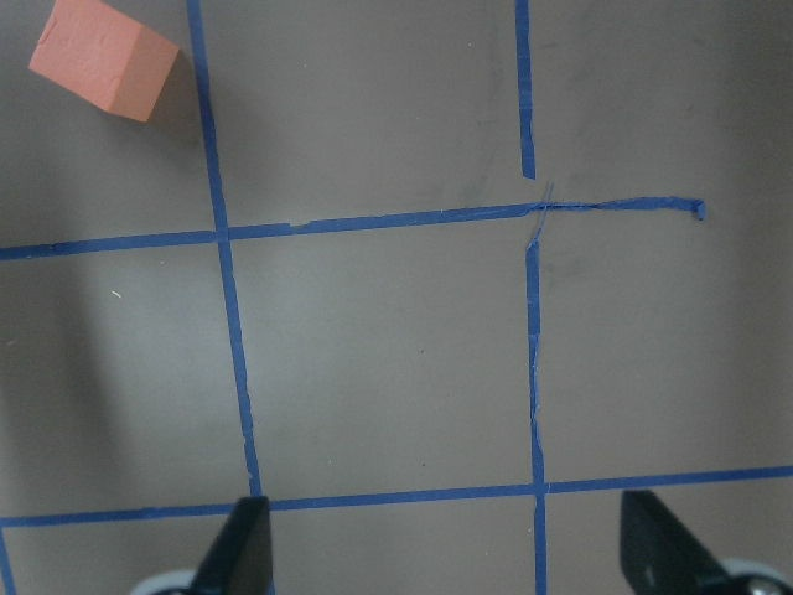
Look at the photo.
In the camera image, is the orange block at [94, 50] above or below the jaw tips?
Above.

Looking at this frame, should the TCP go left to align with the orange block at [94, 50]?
Yep.

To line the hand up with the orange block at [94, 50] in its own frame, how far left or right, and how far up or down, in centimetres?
21.3 centimetres left, 20.1 centimetres up.

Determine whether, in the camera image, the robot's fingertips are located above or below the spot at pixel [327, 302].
Below.

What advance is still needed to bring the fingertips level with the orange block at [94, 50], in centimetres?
23.6 centimetres.

